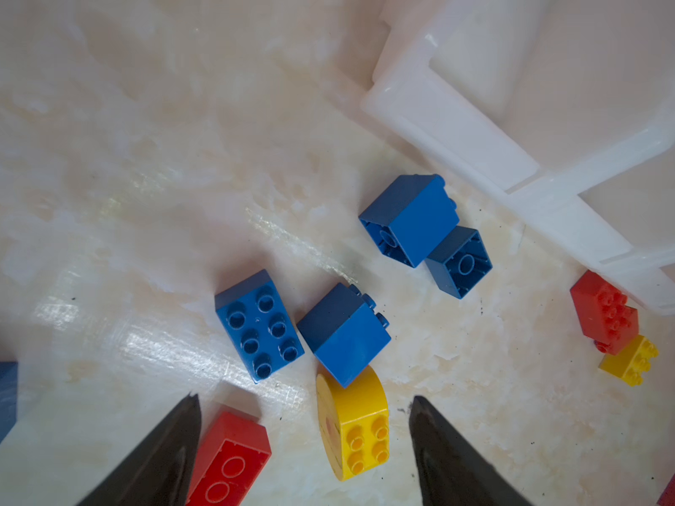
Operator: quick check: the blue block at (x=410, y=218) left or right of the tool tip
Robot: right
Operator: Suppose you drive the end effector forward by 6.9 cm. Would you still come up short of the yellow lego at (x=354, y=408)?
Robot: No.
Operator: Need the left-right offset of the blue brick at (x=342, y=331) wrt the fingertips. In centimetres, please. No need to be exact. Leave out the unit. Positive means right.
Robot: 2
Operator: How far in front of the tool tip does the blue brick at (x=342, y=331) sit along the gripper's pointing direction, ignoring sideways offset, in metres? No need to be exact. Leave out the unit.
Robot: 0.05
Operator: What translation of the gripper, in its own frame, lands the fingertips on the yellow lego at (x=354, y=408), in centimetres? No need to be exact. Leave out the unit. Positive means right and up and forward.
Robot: [3, -6, 4]
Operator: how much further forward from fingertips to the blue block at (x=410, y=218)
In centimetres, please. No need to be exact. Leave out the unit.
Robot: 8
